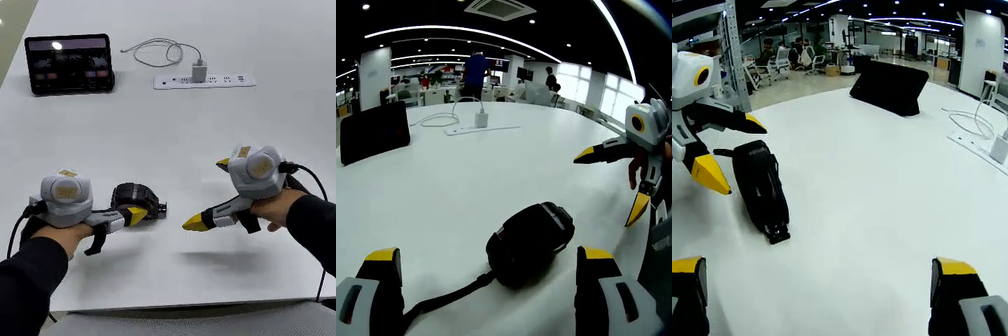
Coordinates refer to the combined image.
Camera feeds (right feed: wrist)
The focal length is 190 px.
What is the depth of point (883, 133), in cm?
35.9
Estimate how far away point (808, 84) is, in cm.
358.9
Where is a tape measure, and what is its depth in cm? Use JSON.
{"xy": [759, 187], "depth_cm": 18.1}
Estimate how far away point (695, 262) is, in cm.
8.6
